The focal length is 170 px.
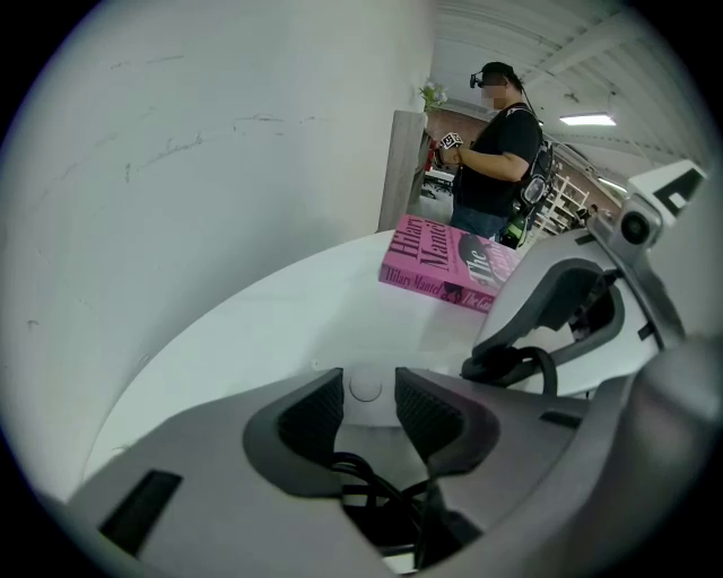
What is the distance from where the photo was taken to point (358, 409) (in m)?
0.101

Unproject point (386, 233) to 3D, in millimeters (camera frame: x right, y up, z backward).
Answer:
(42, 103, -302)

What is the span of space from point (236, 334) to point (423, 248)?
0.813 ft

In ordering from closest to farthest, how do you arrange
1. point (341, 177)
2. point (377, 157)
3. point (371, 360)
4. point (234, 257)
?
point (371, 360) < point (234, 257) < point (341, 177) < point (377, 157)

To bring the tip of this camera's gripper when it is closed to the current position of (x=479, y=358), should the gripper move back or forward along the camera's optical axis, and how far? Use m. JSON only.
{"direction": "back", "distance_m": 0.032}

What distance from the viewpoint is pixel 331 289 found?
20.2cm

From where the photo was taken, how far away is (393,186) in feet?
2.528

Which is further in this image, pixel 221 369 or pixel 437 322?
pixel 437 322

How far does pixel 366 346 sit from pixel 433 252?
154mm

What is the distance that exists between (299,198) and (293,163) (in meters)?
0.069

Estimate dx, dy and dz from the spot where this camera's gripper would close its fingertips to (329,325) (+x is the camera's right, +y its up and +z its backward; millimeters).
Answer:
(-43, 16, -60)

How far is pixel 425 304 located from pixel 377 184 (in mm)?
697

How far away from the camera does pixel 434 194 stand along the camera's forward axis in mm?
3521

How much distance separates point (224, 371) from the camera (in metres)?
0.123

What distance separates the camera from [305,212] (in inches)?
13.20

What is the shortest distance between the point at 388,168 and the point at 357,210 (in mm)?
341

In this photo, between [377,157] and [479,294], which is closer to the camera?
[479,294]

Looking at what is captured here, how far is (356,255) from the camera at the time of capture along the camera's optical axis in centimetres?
25.0

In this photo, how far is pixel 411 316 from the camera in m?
0.185

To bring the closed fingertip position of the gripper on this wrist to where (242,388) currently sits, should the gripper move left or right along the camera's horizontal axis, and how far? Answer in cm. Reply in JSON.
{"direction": "left", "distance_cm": 11.4}

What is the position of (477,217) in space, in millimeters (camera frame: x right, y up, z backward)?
(590, 375, -757)

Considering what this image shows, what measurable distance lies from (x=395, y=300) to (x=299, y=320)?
110mm

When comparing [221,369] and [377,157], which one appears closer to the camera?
[221,369]

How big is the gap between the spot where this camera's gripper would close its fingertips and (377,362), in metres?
0.004

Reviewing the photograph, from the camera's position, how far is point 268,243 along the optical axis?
270 millimetres

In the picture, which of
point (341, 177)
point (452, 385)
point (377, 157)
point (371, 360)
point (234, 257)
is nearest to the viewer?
point (452, 385)

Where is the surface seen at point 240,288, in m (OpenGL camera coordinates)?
(-0.199, 0.001, -0.239)
